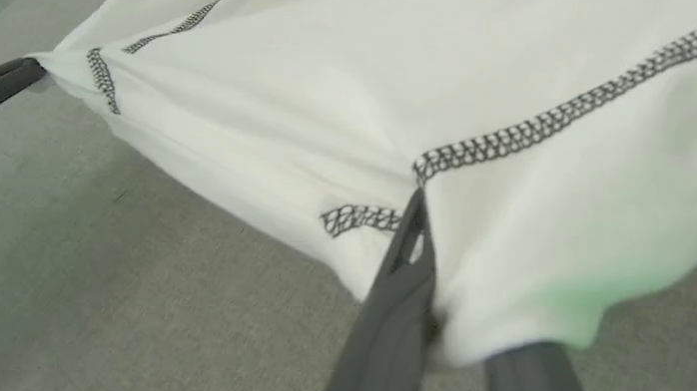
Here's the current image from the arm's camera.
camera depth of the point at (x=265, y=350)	21.7 cm
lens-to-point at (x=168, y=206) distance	28.2 cm
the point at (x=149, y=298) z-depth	25.7 cm
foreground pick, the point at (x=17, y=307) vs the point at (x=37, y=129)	The point at (x=17, y=307)
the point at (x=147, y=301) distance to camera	25.7 cm
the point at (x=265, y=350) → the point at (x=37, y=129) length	25.1 cm
